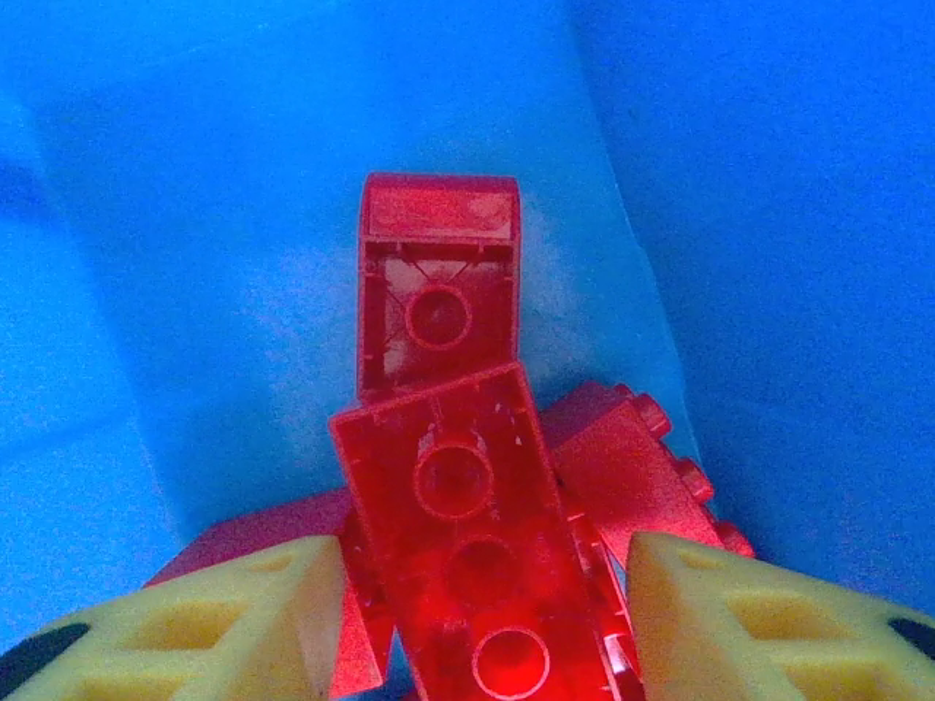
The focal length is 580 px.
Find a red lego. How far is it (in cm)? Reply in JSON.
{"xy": [440, 237], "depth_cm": 11.0}
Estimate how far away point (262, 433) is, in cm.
13.4
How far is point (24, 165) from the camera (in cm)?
12.6
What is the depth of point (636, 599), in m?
0.088
